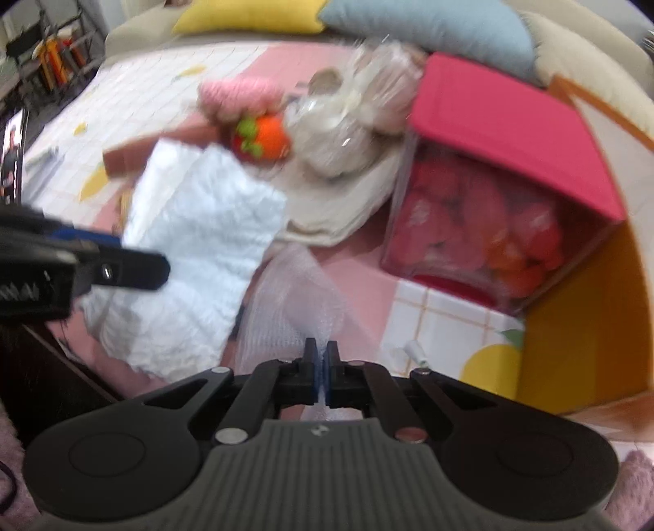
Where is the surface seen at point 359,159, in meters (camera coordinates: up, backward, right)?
(0.086, -0.213, 0.027)

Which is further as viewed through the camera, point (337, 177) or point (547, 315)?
point (337, 177)

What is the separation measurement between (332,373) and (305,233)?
133 mm

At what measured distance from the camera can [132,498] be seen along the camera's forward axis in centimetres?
3.3

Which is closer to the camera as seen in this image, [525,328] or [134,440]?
[134,440]

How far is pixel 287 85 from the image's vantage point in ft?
1.18

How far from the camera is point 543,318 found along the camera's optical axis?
0.550 ft

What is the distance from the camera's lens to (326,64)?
1.284ft

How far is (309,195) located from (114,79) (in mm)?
657

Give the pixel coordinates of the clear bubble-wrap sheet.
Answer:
(294, 302)

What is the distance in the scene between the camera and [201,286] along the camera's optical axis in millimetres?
146

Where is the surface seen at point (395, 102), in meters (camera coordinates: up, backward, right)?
(0.117, -0.179, 0.049)

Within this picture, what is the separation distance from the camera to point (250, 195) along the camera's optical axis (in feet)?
0.45

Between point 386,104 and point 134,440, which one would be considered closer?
point 134,440

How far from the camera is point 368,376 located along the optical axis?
87mm

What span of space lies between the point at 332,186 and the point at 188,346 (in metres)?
0.16

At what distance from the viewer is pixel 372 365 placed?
9.6 cm

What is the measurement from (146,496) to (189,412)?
27mm
